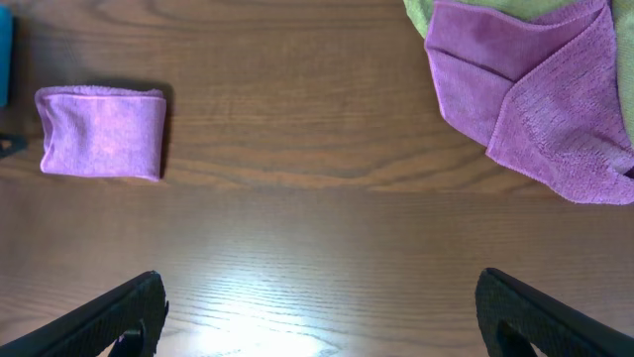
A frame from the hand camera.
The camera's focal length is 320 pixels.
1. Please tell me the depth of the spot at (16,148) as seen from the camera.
45.3cm from the camera.
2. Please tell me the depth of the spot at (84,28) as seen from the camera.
44.5cm from the camera.
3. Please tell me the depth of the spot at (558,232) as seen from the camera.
32.9cm from the camera.
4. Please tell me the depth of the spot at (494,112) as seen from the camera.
33.1cm from the camera.
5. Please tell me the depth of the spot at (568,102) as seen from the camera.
29.9cm from the camera.
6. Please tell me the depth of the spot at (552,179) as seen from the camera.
30.8cm from the camera.
